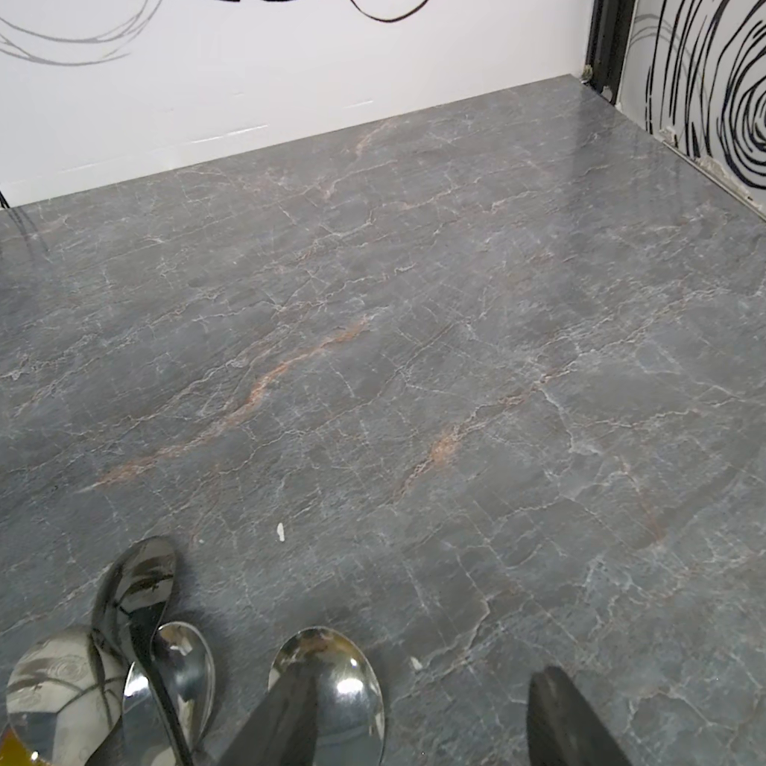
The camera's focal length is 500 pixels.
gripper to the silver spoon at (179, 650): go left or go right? left
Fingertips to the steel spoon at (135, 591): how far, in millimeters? 170mm
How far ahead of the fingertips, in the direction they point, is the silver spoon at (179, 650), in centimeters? 6.9cm
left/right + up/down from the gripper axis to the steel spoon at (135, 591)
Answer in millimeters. 122mm left, then 72mm down
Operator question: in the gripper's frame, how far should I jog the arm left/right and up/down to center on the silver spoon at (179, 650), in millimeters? 93mm left, then 75mm down
